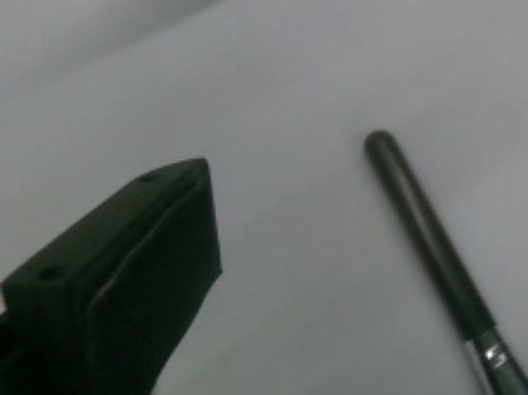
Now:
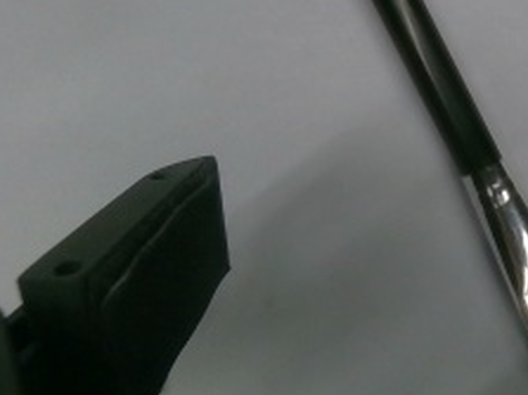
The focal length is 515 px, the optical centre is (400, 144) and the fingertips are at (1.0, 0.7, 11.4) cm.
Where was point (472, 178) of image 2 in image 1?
[473, 343]
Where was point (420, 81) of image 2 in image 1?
[426, 260]
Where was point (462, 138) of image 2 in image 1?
[463, 307]
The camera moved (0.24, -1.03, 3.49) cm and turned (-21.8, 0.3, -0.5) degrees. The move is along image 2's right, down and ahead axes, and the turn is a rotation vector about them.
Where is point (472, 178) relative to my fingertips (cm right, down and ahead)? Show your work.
Same point in image 1: (473, 343)
Lens distortion: small
Corrected for the turn = (473, 343) rotated by (21.8, -0.3, 0.5) degrees = (465, 138)
Shift in y = 138 - 178 = -40 px
Pixels from centre = 138 - 144 = -6 px
Depth = (focal length * move down - pixels from centre * move ahead) / shift = (515 * (-1.03) - (-6) * 3.49) / (-40) = (-530.45 - (-20.94)) / (-40) = -509.51 / (-40) = 12.7 cm
Right of the camera = (x - centre x) * depth / focal length = (472 - 400) * 12.7 / 515 = 1.8 cm
Down from the camera = (y - centre y) * depth / focal length = (178 - 144) * 12.7 / 515 = 0.8 cm
From the fingertips = (right, down, depth) - fingertips = (1.8, 0.8, 12.7) - (1.0, 0.7, 11.4) = (0.8, 0.1, 1.3) cm
Between the fingers? maybe
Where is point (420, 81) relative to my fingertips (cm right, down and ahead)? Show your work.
Same point in image 1: (426, 260)
Lens distortion: small
Corrected for the turn = (426, 260) rotated by (21.8, -0.3, 0.5) degrees = (423, 62)
Shift in y = 62 - 81 = -19 px
Pixels from centre = 62 - 144 = -82 px
Depth = (focal length * move down - pixels from centre * move ahead) / shift = (515 * (-1.03) - (-82) * 3.49) / (-19) = (-530.45 - (-286.18)) / (-19) = -244.27 / (-19) = 12.9 cm
Right of the camera = (x - centre x) * depth / focal length = (420 - 400) * 12.9 / 515 = 0.5 cm
Down from the camera = (y - centre y) * depth / focal length = (81 - 144) * 12.9 / 515 = -1.6 cm
From the fingertips = (right, down, depth) - fingertips = (0.5, -1.6, 12.9) - (1.0, 0.7, 11.4) = (-0.5, -2.3, 1.5) cm
Between the fingers? no
